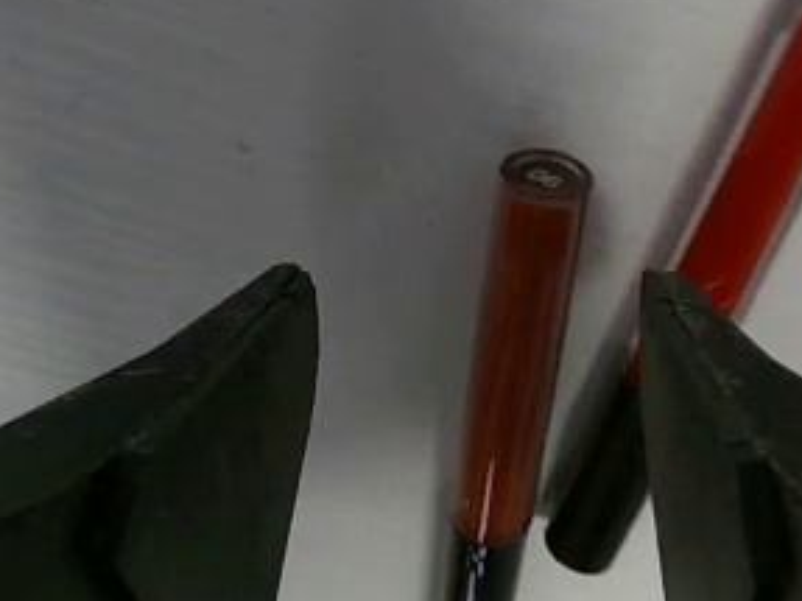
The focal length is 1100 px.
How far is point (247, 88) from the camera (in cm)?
14.3
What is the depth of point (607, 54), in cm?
15.0
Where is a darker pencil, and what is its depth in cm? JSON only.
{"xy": [529, 328], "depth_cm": 15.9}
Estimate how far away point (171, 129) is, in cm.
14.4
